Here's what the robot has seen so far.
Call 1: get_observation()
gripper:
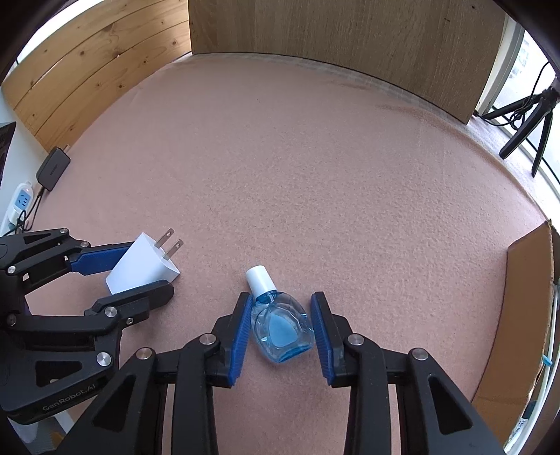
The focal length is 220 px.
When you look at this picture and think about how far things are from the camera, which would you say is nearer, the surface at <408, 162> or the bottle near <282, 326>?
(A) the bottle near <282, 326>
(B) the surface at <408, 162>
(A) the bottle near <282, 326>
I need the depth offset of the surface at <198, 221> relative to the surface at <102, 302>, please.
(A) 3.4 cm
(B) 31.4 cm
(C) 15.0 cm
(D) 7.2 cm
(D) 7.2 cm
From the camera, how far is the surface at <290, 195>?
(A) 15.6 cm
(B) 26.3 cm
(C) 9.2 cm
(A) 15.6 cm
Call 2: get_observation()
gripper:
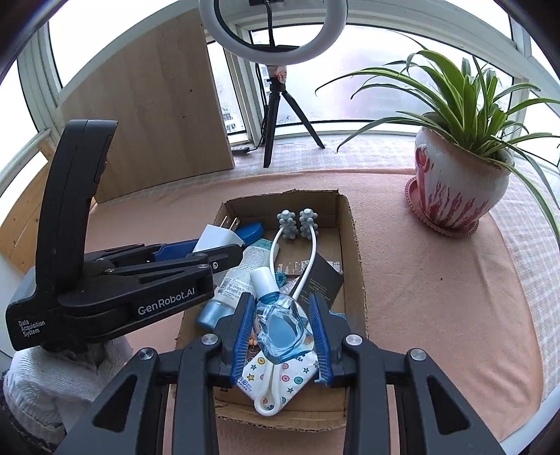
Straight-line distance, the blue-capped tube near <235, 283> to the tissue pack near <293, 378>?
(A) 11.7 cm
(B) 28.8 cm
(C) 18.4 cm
(A) 11.7 cm
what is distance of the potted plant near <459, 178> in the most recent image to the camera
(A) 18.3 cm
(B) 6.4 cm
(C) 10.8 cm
(A) 18.3 cm
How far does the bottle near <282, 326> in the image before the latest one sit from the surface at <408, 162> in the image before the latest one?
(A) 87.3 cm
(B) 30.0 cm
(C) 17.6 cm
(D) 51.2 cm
(C) 17.6 cm
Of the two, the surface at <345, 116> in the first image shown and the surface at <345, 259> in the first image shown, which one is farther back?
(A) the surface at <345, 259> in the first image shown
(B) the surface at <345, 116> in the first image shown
(B) the surface at <345, 116> in the first image shown
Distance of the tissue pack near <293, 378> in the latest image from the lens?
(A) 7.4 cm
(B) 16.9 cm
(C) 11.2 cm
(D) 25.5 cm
(B) 16.9 cm
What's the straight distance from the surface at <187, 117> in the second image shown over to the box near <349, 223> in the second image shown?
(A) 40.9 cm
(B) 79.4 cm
(A) 40.9 cm
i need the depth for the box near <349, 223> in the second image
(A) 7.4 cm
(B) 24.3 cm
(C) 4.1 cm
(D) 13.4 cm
(B) 24.3 cm
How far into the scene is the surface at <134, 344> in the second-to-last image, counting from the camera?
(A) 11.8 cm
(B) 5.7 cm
(A) 11.8 cm
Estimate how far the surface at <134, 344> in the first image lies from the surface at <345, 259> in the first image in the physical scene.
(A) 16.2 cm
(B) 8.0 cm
(A) 16.2 cm
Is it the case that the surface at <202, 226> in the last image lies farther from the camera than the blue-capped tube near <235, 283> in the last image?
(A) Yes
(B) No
(A) Yes
